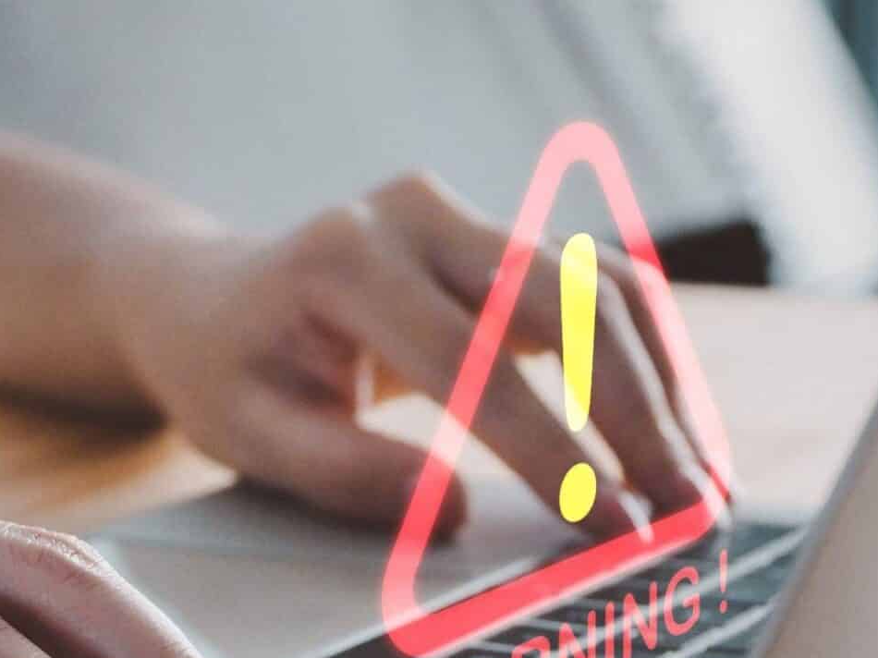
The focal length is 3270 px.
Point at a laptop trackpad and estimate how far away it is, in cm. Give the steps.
Location: (307, 568)
Edge pixels: (132, 582), (566, 540)
Span in the image = √((566 - 132)² + (582 - 540)²) = 436 px
True span ≈ 11.9 cm
Distance = focal length × true span / span in the image = 3270 × 11.9 / 436 = 89.2 cm
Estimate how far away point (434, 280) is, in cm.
96.3
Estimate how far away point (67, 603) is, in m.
0.681
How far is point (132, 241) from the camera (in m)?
1.088
